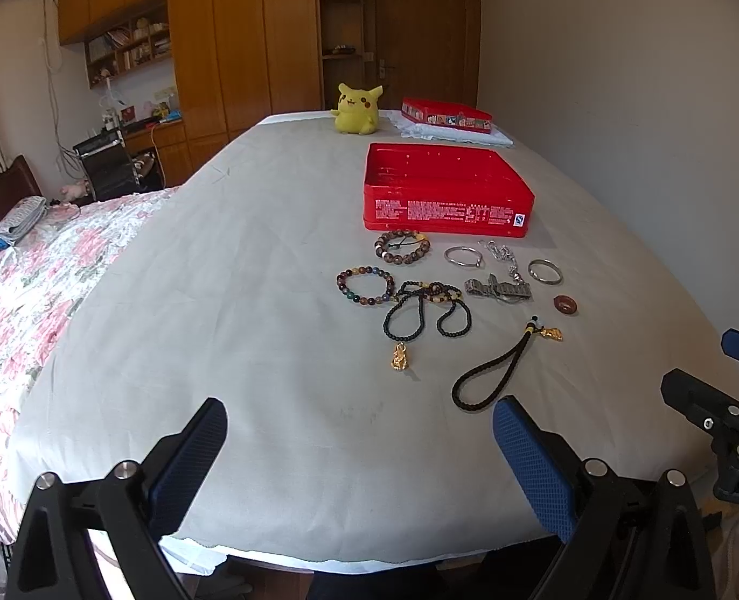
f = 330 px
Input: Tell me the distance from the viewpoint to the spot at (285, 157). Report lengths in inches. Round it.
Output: ~28 in
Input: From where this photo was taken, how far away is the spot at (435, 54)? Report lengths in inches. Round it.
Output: ~89 in
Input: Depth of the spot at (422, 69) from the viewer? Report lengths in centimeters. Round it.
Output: ~236 cm
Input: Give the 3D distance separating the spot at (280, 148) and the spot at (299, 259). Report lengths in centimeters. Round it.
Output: ~55 cm
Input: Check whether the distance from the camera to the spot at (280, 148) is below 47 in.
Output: yes
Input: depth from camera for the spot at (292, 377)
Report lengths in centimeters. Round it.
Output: ~27 cm
